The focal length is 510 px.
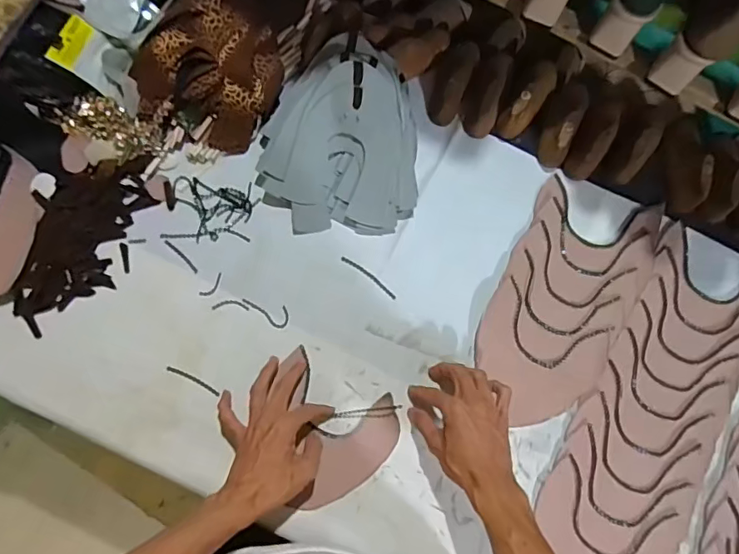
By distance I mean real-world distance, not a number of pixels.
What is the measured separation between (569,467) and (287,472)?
0.34m

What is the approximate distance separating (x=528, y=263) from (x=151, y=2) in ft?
2.03

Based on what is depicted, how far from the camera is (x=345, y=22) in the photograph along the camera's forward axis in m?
0.72

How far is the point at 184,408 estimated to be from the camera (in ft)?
2.02

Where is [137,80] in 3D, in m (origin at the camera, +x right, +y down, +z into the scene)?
(-0.303, -0.257, 0.668)

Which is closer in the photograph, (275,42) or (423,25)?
(275,42)

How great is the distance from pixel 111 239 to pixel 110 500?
1061mm

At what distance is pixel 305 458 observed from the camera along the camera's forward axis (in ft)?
1.78

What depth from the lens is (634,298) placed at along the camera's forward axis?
667 millimetres

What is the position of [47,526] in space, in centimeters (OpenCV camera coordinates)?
(-85.0, 65.7, 134.8)

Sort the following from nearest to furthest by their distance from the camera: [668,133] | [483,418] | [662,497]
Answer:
[483,418]
[662,497]
[668,133]

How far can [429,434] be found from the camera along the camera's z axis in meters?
0.56

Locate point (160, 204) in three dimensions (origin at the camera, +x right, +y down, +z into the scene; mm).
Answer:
(-277, -96, 676)

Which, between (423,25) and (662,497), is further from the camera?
(423,25)

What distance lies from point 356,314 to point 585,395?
11.90 inches

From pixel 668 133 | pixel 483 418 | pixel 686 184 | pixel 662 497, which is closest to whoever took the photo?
pixel 483 418

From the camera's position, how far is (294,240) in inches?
26.51

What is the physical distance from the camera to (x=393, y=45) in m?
0.70

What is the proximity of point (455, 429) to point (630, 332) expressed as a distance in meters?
0.29

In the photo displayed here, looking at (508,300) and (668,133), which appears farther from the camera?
(668,133)

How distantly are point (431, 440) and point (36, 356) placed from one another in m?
0.48

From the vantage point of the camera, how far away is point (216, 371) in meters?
0.63

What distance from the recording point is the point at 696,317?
2.172ft
